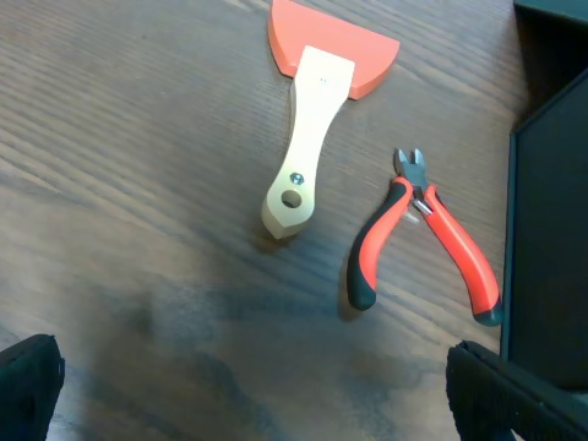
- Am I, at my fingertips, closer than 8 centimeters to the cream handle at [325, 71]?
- No.
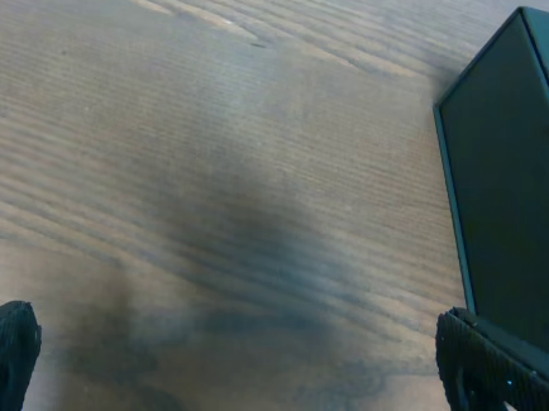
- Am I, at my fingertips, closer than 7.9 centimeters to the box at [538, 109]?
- No.
